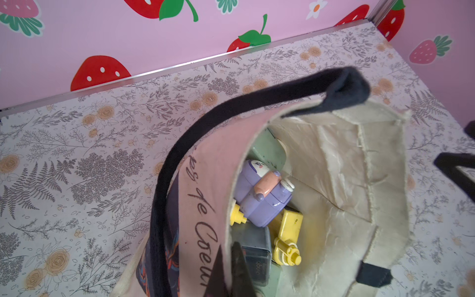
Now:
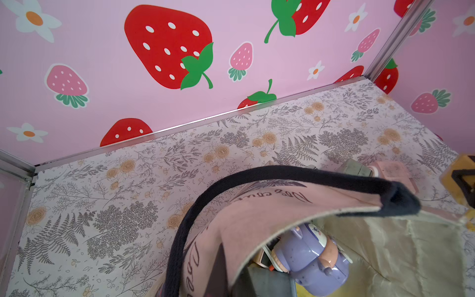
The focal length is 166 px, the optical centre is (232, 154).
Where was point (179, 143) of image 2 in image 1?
[162, 89]
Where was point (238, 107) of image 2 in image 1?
[228, 49]
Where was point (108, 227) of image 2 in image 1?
[92, 174]
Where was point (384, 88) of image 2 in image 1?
[386, 34]
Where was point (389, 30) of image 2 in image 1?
out of view
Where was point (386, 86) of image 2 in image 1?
[389, 31]
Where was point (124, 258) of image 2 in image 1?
[113, 202]
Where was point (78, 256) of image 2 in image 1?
[63, 202]
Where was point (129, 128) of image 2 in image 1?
[102, 69]
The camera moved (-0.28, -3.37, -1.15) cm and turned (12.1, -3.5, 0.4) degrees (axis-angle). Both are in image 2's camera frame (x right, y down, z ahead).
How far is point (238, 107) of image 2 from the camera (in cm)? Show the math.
In image 1: (228, 49)
Lens distortion: small, but non-square pixels can throw off triangulation
Depth by eye ≈ 54.8 cm
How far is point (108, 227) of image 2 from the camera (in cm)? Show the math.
In image 1: (92, 174)
Lens distortion: small, but non-square pixels can throw off triangulation
Depth by eye ≈ 37.0 cm
